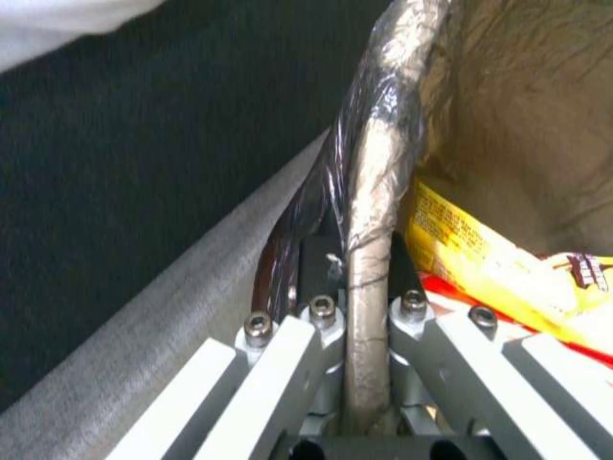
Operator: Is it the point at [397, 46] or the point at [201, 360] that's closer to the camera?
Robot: The point at [201, 360], I think.
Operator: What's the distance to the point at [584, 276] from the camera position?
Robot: Its depth is about 0.187 meters.
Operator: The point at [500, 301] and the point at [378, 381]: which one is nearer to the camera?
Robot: Pretty sure it's the point at [378, 381].
